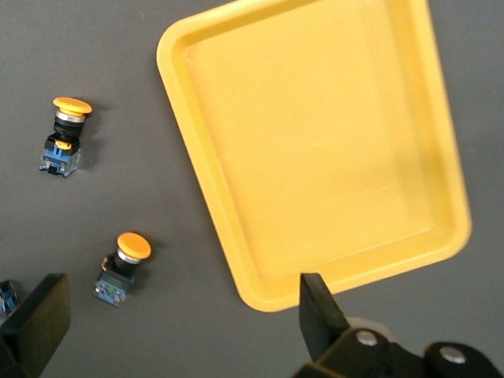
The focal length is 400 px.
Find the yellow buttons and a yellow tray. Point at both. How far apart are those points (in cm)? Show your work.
Yellow buttons: at (64, 138), depth ≈ 40.7 cm
Yellow tray: at (313, 125), depth ≈ 42.9 cm
Gap in the image plane ≈ 26.3 cm
Depth gap = 42.9 - 40.7 = 2.2 cm
Distance = sqrt(gap in the image plane^2 + depth gap^2) = sqrt(26.3^2 + 2.2^2) = 26.4 cm
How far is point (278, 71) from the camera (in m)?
0.41
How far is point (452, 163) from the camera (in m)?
0.41
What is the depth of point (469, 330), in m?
0.49
